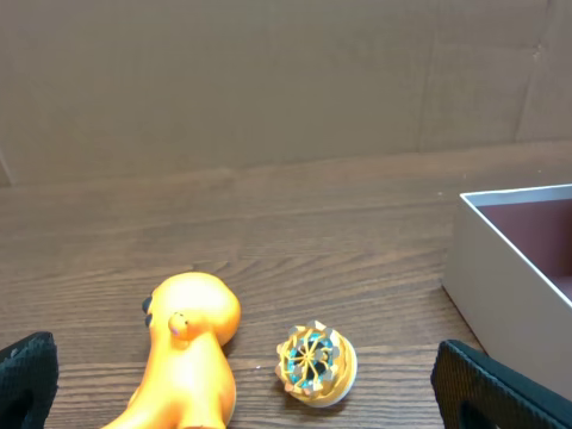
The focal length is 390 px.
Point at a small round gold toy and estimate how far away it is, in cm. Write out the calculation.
Position in the image: (316, 368)
Edge pixels: (284, 343), (350, 387)
Size in the image = √((350 - 284)² + (387 - 343)²) = 79 px
Real size ≈ 5.0 cm
Distance from the camera = focal length × real size / size in the image = 390 × 5.0 / 79 = 24.7 cm
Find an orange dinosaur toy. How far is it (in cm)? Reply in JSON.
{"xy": [184, 397], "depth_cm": 20.3}
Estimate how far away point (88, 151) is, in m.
0.606
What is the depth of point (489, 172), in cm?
51.1
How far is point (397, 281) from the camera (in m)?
0.349
